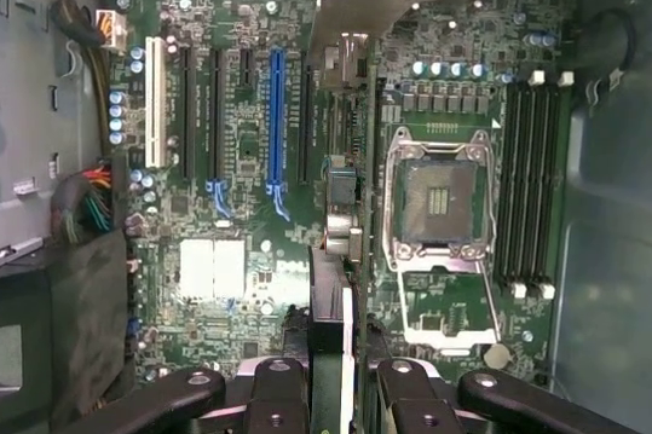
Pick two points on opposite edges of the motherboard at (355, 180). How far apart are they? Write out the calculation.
Actual size: about 30.3 cm
Endpoints: (130, 185), (562, 176)
Size in the image = sqrt((562 - 130)^2 + (185 - 176)^2) = 432 px
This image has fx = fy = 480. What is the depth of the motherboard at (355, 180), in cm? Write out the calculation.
Distance from the camera = focal length * actual size / size in the image = 480 * 30.3 / 432 = 33.7 cm
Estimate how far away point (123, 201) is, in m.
0.323
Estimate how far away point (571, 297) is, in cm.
32.8
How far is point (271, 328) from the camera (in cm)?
34.6
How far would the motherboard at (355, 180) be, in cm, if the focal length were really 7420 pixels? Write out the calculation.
Distance from the camera = focal length * actual size / size in the image = 7420 * 30.3 / 432 = 520.4 cm
